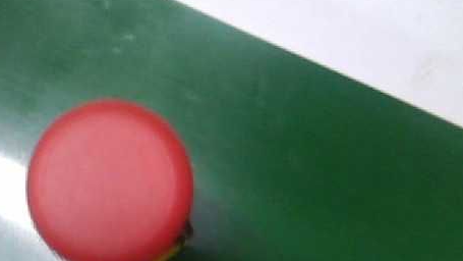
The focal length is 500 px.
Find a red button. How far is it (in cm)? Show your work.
Location: (111, 181)
Edge pixels: (27, 186), (192, 186)
Size in the image = 192 − 27 = 165 px
Actual size ≈ 2.8 cm
Distance = focal length × actual size ÷ size in the image = 500 × 2.8 ÷ 165 = 8.5 cm
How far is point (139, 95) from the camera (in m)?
0.193
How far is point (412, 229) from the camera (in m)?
0.189
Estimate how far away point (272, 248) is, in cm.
18.7
